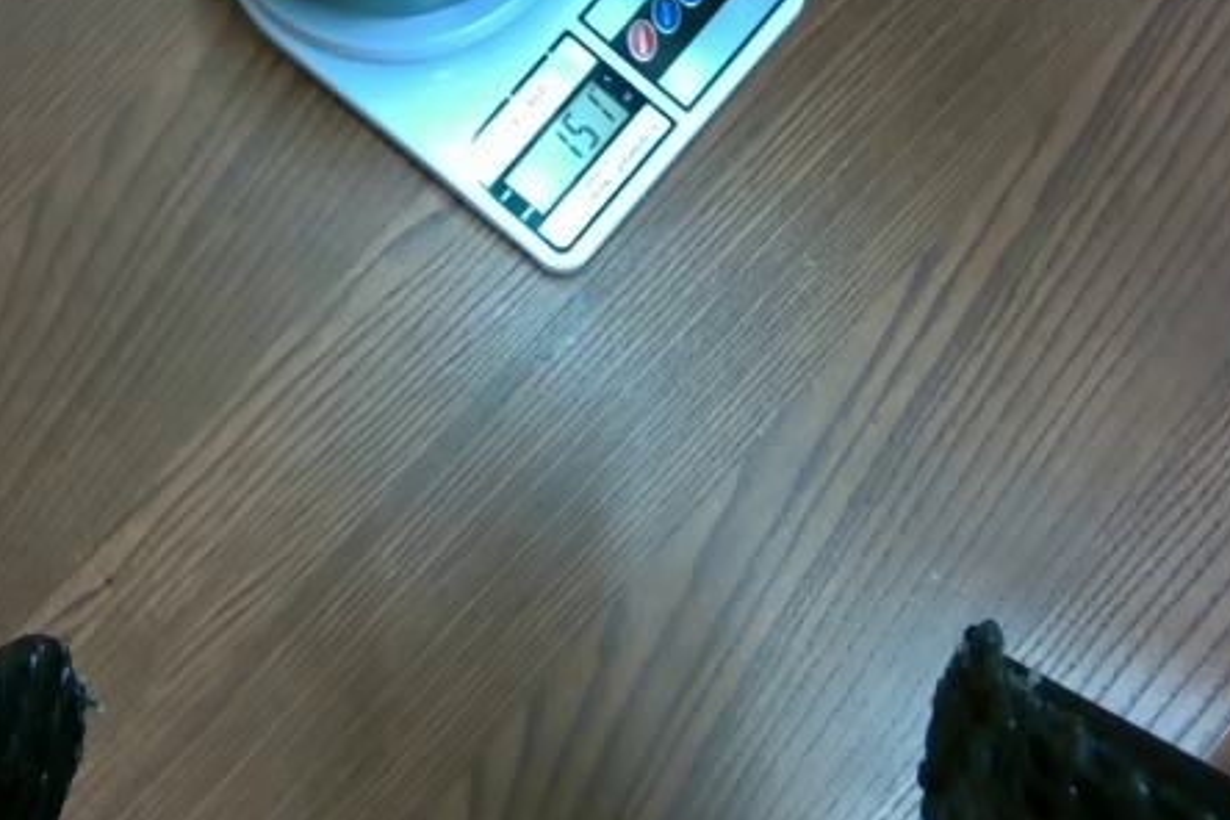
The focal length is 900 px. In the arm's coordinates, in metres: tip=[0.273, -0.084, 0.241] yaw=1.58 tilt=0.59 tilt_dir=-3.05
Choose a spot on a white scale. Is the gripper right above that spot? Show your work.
White scale: pixel (549, 87)
Spot straight below the gripper: (552, 546)
Offset right in the picture ≈ -0.002 m
Offset up in the picture ≈ 0.173 m
Picture right, in the arm's axes = (cos(yaw), sin(yaw)) = (cos(1.58), sin(1.58)) = (-0.009, 1.000)
Picture up, in the arm's axes = (-sin(yaw), cos(yaw)) = (-1.000, -0.009)
Move = offset right * picture right + offset up * picture up = -0.002 * (-0.009, 1.000) + 0.173 * (-1.000, -0.009) = (-0.173, -0.004) m
Target = tip + move = (0.273, -0.084) + (-0.173, -0.004) = (0.100, -0.088) m
Length of the move = sqrt((-0.173)^2 + (-0.004)^2) = 0.173 m
Lined up (within 0.02 m)? 0.173 >= 0.02, so no
